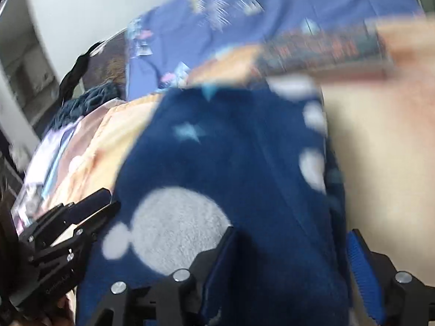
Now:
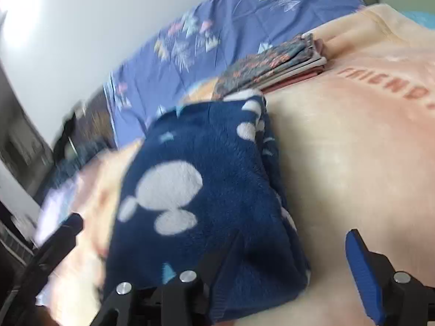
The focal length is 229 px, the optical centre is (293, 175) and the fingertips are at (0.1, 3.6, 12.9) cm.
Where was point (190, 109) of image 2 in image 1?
[226, 95]
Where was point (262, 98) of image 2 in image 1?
[321, 96]
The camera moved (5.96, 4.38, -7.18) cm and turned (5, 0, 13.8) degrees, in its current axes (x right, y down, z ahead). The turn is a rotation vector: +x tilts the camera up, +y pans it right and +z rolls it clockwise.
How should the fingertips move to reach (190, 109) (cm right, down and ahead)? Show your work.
Same point in image 1: (226, 95)
Lens distortion: too large to triangulate
Estimated depth ≈ 28.0 cm
Right of the camera ≈ -14.0 cm
Down from the camera ≈ -9.0 cm
From the fingertips = (right, down, depth) - fingertips = (-14.0, -9.0, 28.0) - (0.1, 3.6, 12.9) = (-14.1, -12.6, 15.1) cm
Between the fingers? no
